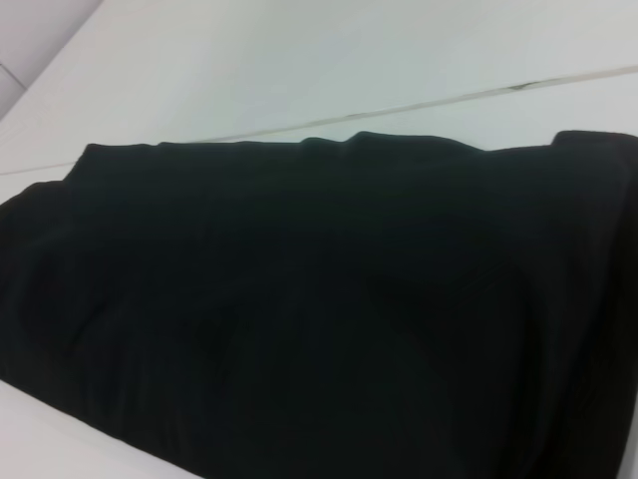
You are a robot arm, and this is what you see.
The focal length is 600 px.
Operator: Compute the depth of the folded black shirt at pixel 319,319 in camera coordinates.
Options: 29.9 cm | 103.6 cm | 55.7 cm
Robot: 29.9 cm
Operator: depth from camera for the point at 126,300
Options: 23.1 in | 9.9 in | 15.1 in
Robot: 15.1 in
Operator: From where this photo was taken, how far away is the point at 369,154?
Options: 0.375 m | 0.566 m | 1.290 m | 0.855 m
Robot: 0.375 m
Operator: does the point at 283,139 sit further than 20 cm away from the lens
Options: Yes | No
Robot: Yes
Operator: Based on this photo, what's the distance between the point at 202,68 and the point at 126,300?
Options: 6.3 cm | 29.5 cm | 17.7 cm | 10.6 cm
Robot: 29.5 cm
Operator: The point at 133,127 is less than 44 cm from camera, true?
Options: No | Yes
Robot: No
